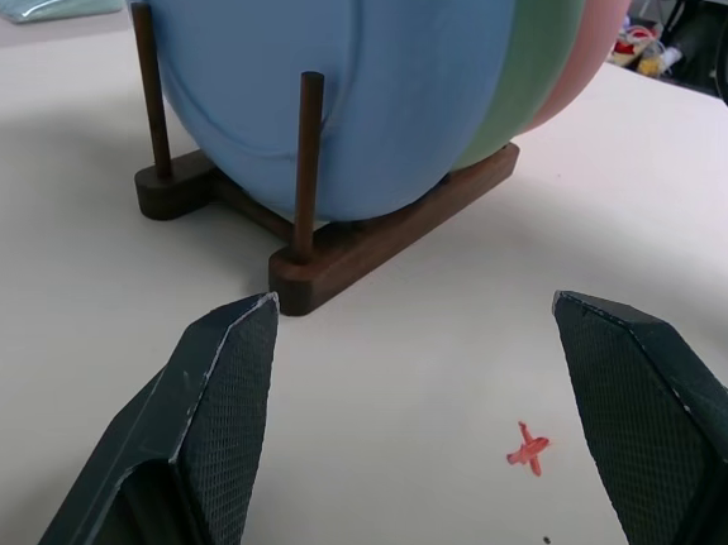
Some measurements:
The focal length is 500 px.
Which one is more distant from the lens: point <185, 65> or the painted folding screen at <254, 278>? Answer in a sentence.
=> I can't tell, because I don't see any painted folding screen.
Can you see the upright dowel pegs?
=> Yes.
Find the wooden dish rack. Give the pixel, then the depth in cm.
=> <347, 245>, 23 cm
